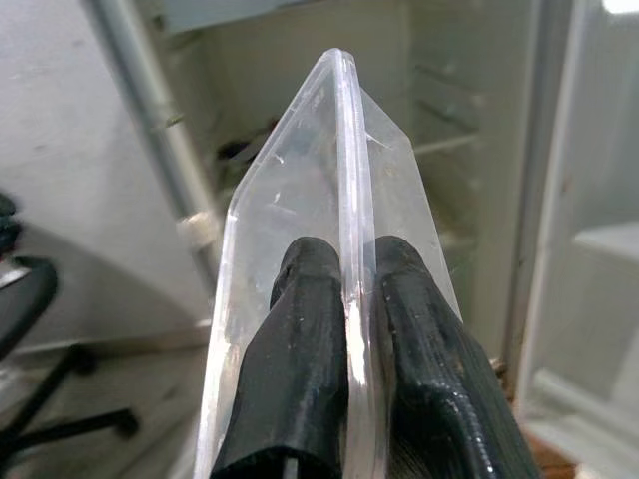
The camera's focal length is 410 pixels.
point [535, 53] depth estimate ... 0.432m
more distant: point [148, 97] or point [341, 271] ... point [148, 97]
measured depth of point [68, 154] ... 0.886m
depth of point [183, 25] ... 0.448m
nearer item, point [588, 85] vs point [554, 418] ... point [588, 85]
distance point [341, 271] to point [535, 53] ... 0.468m
